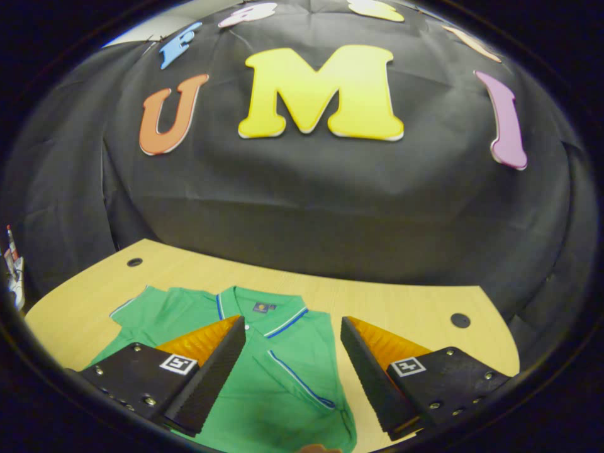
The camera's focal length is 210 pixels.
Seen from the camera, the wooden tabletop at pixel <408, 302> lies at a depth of 37.0 centimeters.
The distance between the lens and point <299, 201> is 42.9 centimeters.
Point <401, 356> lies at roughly 7.7 centimeters from the camera.
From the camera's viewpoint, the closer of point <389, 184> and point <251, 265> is point <389, 184>.
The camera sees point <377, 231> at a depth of 41.3 centimeters.
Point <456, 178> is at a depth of 32.2 centimeters.
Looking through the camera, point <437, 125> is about 29.8 centimeters away.
